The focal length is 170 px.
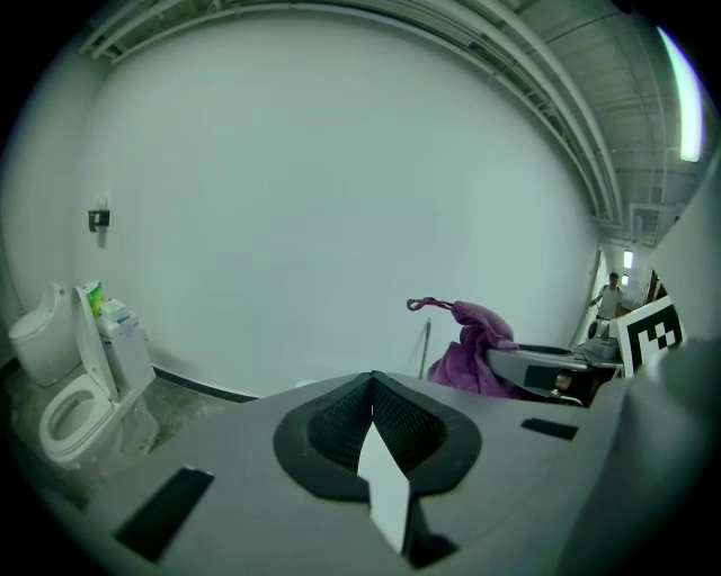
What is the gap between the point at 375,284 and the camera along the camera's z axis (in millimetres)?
833

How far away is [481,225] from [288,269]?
107.3 centimetres

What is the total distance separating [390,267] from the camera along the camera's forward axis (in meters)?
0.821

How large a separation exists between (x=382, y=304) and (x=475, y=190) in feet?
2.754

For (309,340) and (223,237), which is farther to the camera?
(309,340)

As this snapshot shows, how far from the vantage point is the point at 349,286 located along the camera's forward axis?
2.665ft

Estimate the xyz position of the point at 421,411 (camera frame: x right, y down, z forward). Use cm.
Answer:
(2.5, 5.3, 6.2)

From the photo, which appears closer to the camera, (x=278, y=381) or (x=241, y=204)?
(x=241, y=204)

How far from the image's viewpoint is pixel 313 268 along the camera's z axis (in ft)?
2.482

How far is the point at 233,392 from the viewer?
85.1 cm

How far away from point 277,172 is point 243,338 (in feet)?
2.738

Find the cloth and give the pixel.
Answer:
(473, 348)

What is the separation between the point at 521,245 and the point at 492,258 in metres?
0.332

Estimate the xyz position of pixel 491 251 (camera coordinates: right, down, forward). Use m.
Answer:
(0.798, -0.230, 0.909)

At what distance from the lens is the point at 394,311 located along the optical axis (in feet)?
2.936

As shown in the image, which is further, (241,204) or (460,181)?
(460,181)

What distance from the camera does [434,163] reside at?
712 mm

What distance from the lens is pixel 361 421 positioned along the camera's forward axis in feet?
0.286
